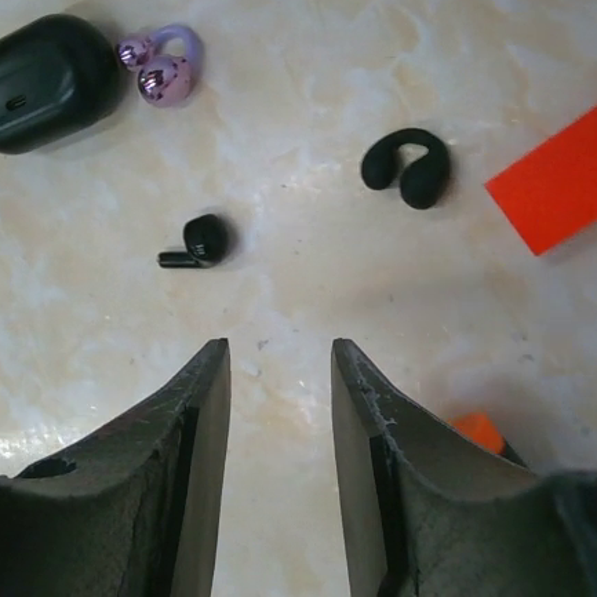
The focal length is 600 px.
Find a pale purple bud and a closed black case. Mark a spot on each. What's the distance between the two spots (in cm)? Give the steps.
Pale purple bud: pixel (160, 66), depth ≈ 19.5 cm
Closed black case: pixel (40, 83), depth ≈ 20.2 cm
Gap across the image ≈ 4.3 cm
Depth gap = 20.2 − 19.5 = 0.7 cm
Total distance = √(gap across the image² + depth gap²) = √(4.3² + 0.7²) = 4.4 cm
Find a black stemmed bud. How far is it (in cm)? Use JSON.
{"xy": [197, 241], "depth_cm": 20.7}
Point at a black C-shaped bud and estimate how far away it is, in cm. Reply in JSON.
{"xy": [414, 171], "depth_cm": 17.6}
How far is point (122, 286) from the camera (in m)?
0.23
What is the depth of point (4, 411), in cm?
26.7
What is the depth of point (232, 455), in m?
0.23
